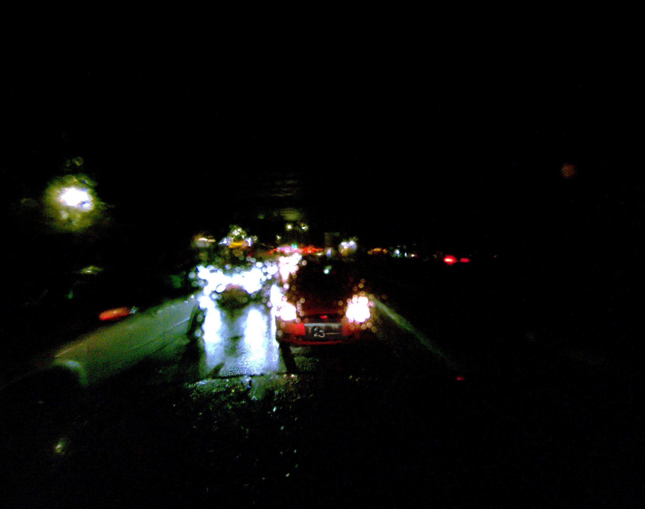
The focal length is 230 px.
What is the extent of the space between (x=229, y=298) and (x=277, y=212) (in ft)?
37.8

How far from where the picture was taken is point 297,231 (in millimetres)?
74191

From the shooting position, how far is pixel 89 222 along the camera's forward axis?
1168 centimetres

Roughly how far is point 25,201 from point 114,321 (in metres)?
11.9

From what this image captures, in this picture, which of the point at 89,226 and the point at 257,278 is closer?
the point at 257,278

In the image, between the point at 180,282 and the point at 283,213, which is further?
the point at 283,213

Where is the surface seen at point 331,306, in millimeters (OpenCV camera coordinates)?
(121, 820, 3764)

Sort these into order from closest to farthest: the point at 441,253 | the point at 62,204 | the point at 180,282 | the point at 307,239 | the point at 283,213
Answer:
the point at 180,282, the point at 62,204, the point at 283,213, the point at 441,253, the point at 307,239

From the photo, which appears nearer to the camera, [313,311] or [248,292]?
[313,311]

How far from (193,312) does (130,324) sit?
147 cm

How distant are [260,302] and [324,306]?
531 cm

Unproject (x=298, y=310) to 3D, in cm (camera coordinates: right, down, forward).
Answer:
(-40, 86, 365)

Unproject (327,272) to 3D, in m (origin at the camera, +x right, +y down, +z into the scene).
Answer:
(0.08, 0.36, 5.13)

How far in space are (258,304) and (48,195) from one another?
35.6ft

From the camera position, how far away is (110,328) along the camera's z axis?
7.89ft

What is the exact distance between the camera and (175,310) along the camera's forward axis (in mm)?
3731

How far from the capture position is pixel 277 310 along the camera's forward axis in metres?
4.03

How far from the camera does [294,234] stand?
77922mm

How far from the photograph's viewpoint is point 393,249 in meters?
64.0

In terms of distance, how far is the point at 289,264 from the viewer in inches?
1374

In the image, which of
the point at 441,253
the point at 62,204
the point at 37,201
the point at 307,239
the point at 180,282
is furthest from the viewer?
the point at 307,239

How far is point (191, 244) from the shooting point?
827 inches

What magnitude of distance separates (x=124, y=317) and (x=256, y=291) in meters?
5.86
